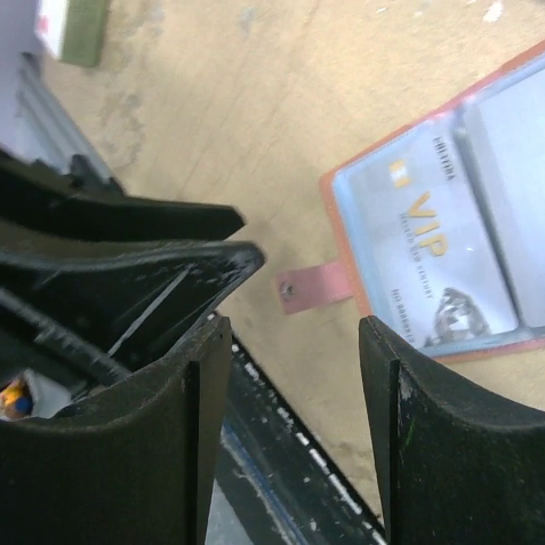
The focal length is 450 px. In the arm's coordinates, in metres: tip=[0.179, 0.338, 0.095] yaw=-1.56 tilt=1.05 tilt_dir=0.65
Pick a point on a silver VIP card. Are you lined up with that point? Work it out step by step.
Silver VIP card: at (426, 248)
Spot straight below the gripper: (415, 297)
Gap right in the image: about 0.005 m
Gap up in the image: about 0.022 m
Image right, in the arm's axes = (cos(yaw), sin(yaw)) = (cos(-1.56), sin(-1.56)) = (0.011, -1.000)
Image up, in the arm's axes = (-sin(yaw), cos(yaw)) = (1.000, 0.011)
Move = gap right * image right + gap up * image up = 0.005 * (0.011, -1.000) + 0.022 * (1.000, 0.011) = (0.022, -0.005) m
Goal = tip + move = (0.179, 0.338) + (0.022, -0.005) = (0.201, 0.333) m
Length of the move = sqrt(0.022^2 + (-0.005)^2) = 0.023 m
Lined up (within 0.02 m)? 0.023 >= 0.02, so no
